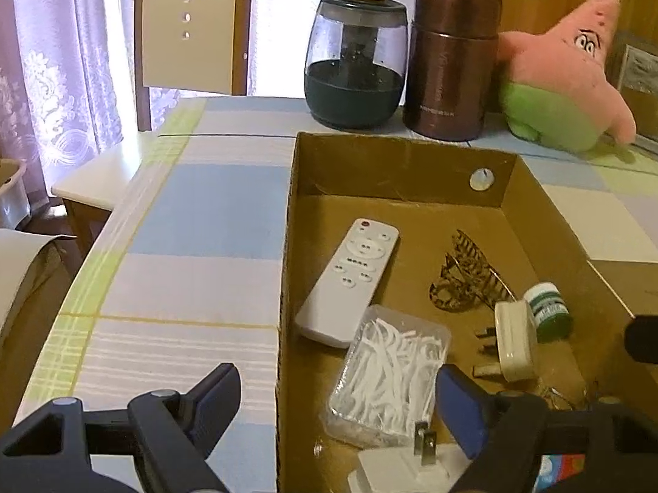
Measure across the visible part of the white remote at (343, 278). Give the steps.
Actual size ≈ 3.9 cm
Opposite edges: (324, 269), (374, 294)
Size in pixels = sqrt((374 - 324)^2 + (294 - 269)^2) = 56 px
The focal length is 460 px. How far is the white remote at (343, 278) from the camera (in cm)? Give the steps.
Distance = focal length * actual size / size in pixels = 460 * 3.9 / 56 = 32.0 cm
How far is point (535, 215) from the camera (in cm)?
36.9
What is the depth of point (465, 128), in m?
0.543
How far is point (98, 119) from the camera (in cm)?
138.9
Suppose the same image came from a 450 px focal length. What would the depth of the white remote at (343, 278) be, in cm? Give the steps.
Distance = focal length * actual size / size in pixels = 450 * 3.9 / 56 = 31.3 cm
